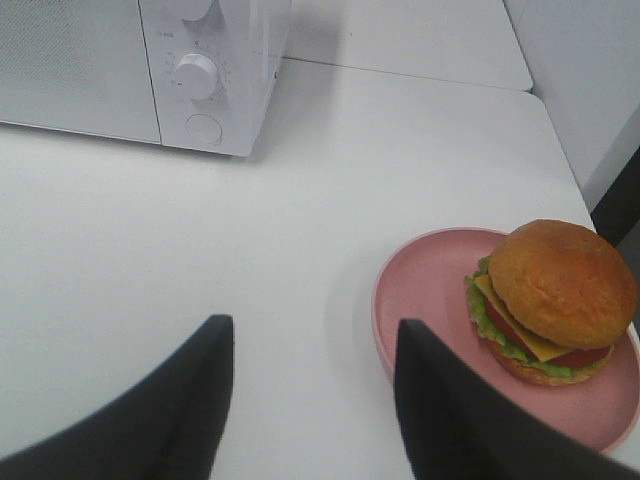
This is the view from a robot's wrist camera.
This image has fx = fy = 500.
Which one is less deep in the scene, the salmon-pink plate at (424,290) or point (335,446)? Point (335,446)
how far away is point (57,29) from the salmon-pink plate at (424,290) 0.38 m
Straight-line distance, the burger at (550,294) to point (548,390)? 0.08 m
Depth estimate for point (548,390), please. 0.37 m
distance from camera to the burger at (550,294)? 0.34 m
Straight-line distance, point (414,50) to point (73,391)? 0.60 m
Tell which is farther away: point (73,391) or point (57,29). Point (57,29)
